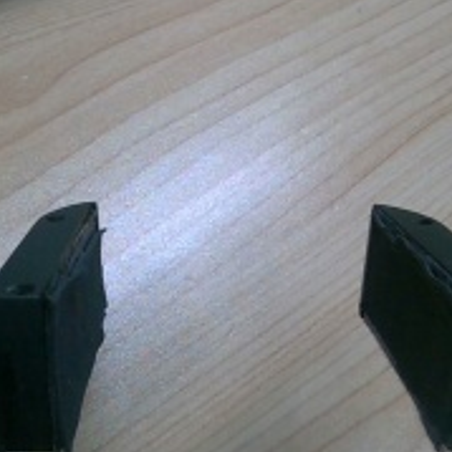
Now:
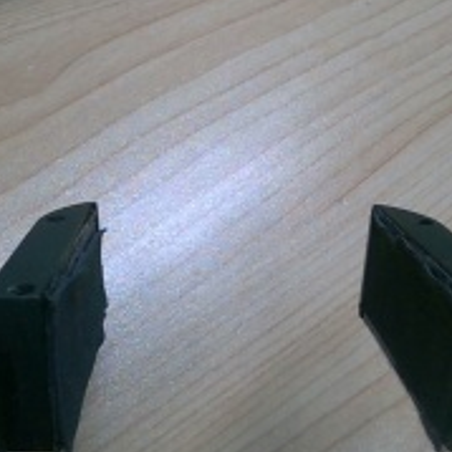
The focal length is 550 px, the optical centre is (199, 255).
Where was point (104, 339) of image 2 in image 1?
[103, 340]
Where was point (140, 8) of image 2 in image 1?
[132, 18]
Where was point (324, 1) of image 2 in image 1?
[315, 8]
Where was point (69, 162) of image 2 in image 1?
[63, 171]
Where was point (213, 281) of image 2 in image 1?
[205, 286]
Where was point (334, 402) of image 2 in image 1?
[325, 405]
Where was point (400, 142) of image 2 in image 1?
[390, 147]
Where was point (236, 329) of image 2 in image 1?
[227, 333]
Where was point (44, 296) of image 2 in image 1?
on the gripper
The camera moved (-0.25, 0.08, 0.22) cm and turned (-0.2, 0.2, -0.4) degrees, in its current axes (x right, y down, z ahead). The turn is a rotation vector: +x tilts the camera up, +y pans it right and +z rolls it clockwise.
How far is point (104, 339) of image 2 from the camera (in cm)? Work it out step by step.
In image 1: (103, 340)
Lens distortion: small
With the camera's turn undone = (103, 340) rotated by (0.2, -0.2, 0.4) degrees = (100, 337)
Shift in x = 100 - 104 = -4 px, too small to triangulate
Depth ≈ 12.4 cm
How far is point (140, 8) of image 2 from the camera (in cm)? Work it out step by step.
In image 1: (132, 18)
Lens distortion: small
With the camera's turn undone = (132, 18) rotated by (0.2, -0.2, 0.4) degrees = (132, 15)
Shift in x = 132 - 140 = -8 px, too small to triangulate
Depth ≈ 16.4 cm
